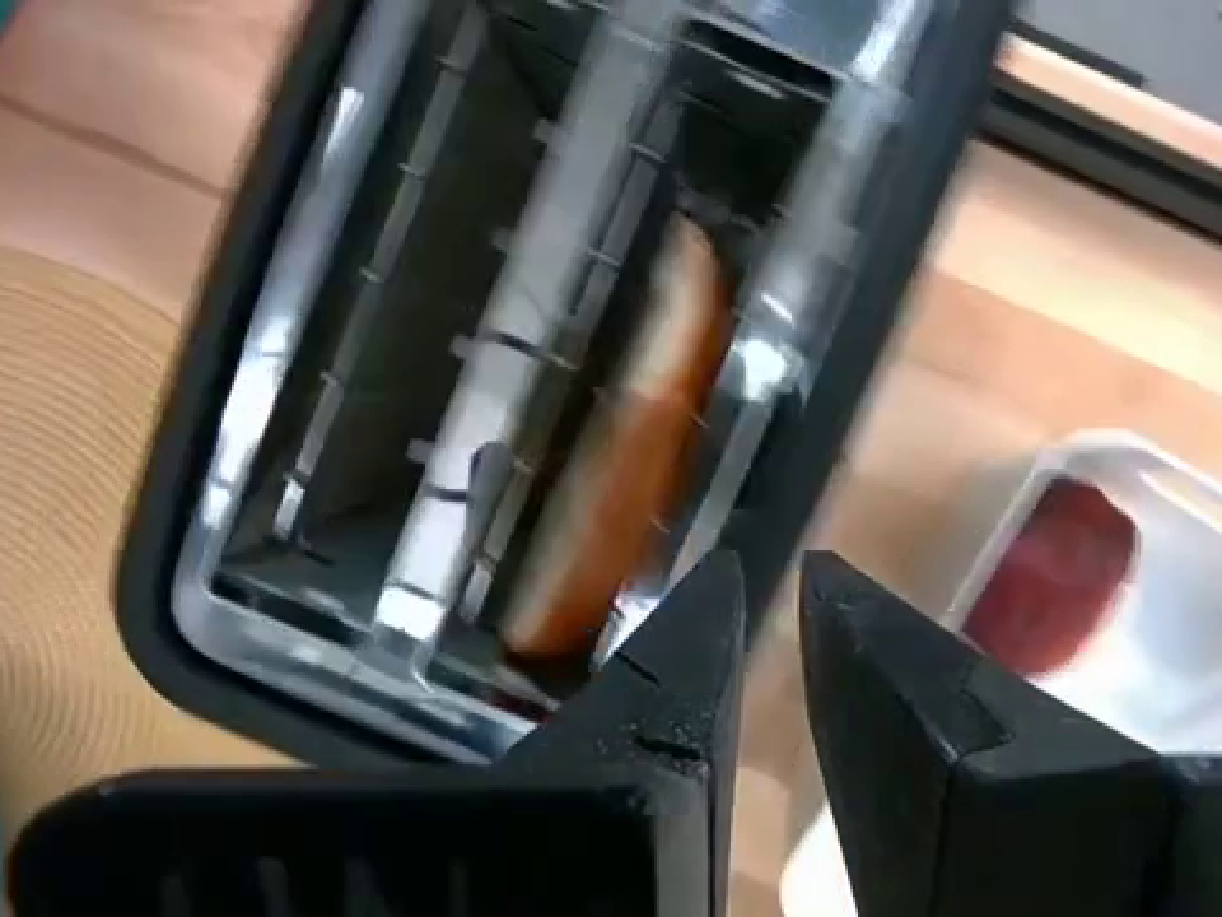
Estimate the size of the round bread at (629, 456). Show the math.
Real size ≈ 8.8 cm
Endpoints: (540, 657), (717, 262)
Size in the image = √((717 − 540)² + (657 − 262)²) = 433 px
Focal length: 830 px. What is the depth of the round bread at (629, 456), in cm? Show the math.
Depth = focal length × real size / size in the image = 830 × 8.8 / 433 = 16.9 cm
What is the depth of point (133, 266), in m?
0.340
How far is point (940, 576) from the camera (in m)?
0.332
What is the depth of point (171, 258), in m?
0.340
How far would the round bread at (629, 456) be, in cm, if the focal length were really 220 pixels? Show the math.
Depth = focal length × real size / size in the image = 220 × 8.8 / 433 = 4.5 cm
